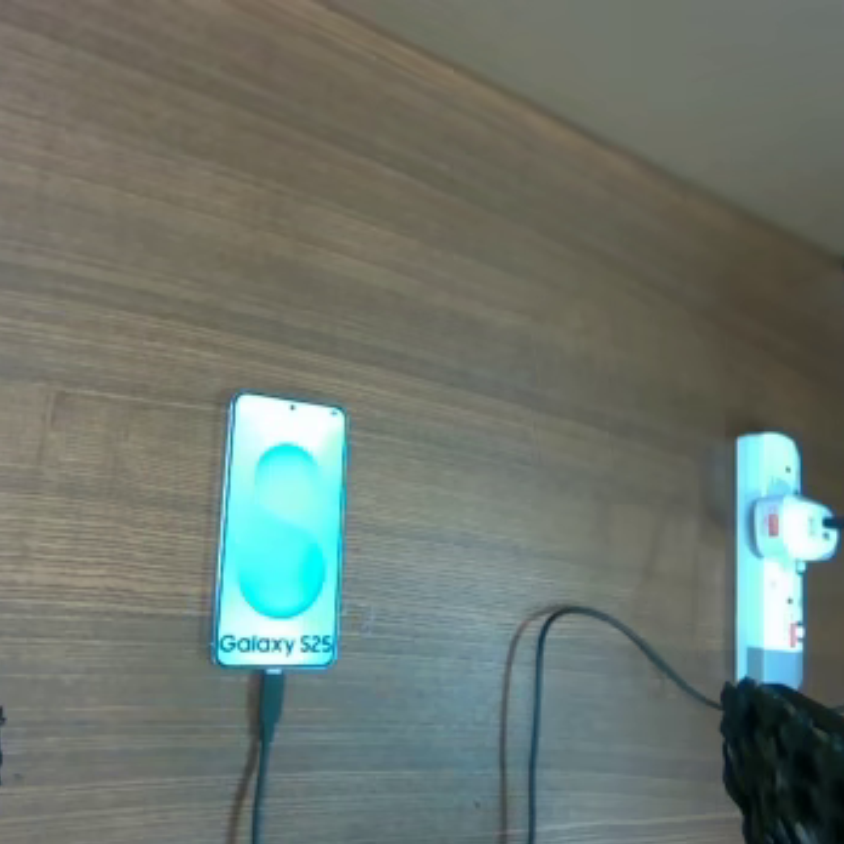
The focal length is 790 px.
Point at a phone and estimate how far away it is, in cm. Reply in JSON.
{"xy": [287, 435], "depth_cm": 43.8}
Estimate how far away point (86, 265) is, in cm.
40.3
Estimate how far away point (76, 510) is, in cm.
38.3
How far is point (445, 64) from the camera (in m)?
0.554
